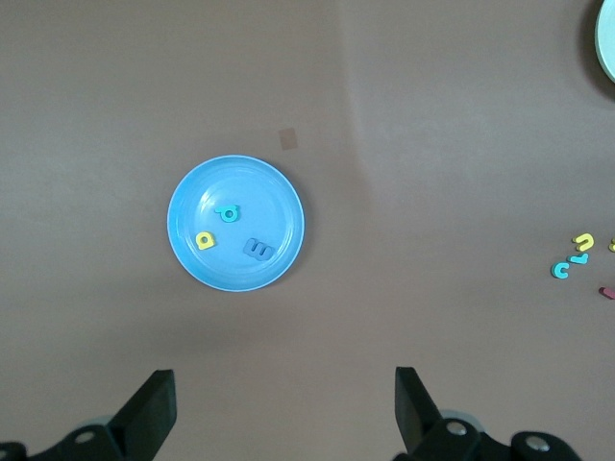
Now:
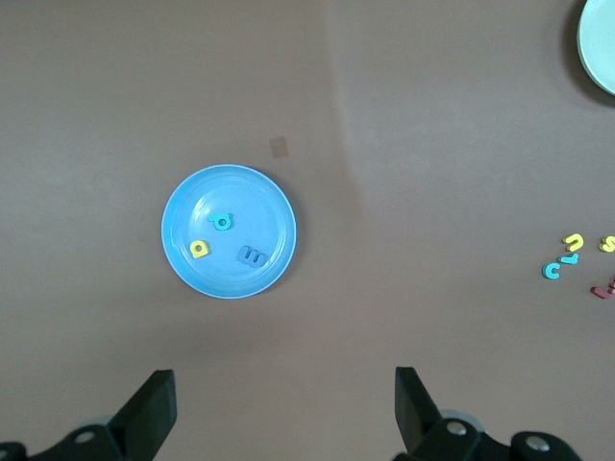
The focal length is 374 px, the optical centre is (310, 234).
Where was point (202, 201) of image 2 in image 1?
[209, 192]
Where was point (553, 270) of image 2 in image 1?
[562, 269]
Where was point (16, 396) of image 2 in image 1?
[17, 385]
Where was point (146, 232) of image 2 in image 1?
[151, 223]
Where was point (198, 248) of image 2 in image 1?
[204, 239]
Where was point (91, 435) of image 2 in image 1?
on the gripper
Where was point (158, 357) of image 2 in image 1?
[160, 350]
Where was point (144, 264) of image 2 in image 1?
[149, 255]
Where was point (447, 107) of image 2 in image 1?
[460, 101]
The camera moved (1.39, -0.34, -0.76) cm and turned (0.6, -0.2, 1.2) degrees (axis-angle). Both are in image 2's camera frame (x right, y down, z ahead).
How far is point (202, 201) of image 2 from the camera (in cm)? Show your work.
In image 1: (209, 192)
Lens distortion: small
Without the rotation = (209, 192) rotated by (-0.6, 0.2, -1.2) degrees = (210, 198)
Disparity in x = 210 - 202 = 8 px, too small to triangulate
Depth by eye: about 55.9 cm
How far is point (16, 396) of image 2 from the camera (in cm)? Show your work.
In image 1: (17, 385)
Lens distortion: small
Without the rotation = (17, 385) rotated by (-0.6, 0.2, -1.2) degrees = (21, 395)
Disparity in x = 21 - 16 = 5 px, too small to triangulate
Depth by eye: about 59.3 cm
